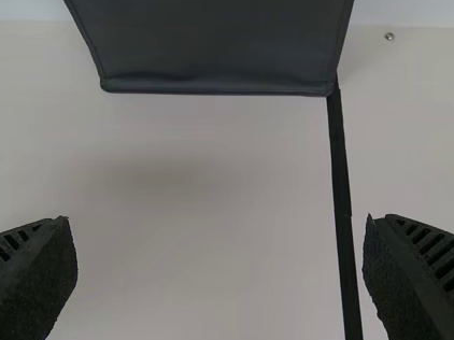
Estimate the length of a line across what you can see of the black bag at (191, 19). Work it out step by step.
Actual size ~ 28.7 cm
Edge pixels: (74, 19), (348, 19)
Size in pixels = 348 - 74 = 274 px
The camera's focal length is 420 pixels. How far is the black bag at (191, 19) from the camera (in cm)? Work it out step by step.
Depth = focal length * actual size / size in pixels = 420 * 28.7 / 274 = 44.0 cm
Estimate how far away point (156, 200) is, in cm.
47.4
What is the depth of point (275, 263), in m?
0.445
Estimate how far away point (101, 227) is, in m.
0.459
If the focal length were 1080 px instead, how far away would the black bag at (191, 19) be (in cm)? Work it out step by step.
Depth = focal length * actual size / size in pixels = 1080 * 28.7 / 274 = 113.1 cm
